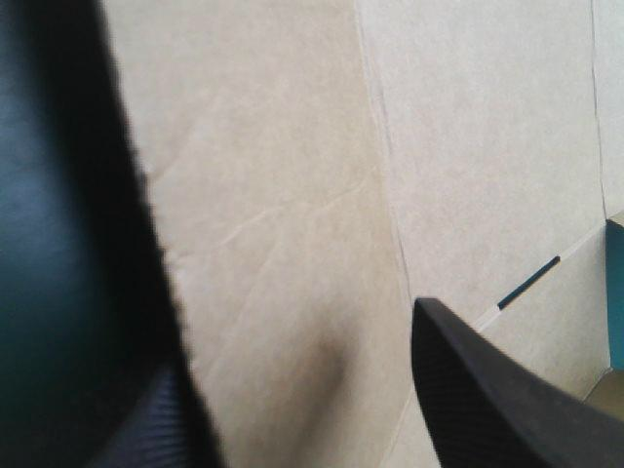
* **range to the surface at column 557, row 57:** 24.8 centimetres
* **lens-to-surface at column 566, row 416 distance:** 6.9 centimetres
* **lens-to-surface at column 607, row 21 distance:** 28.2 centimetres
* **depth margin the surface at column 569, row 239 over the surface at column 172, row 400:** 18.6 centimetres
* **the surface at column 585, row 343 depth from viewpoint:** 29.9 centimetres
* **the surface at column 401, row 19 camera depth:** 17.4 centimetres
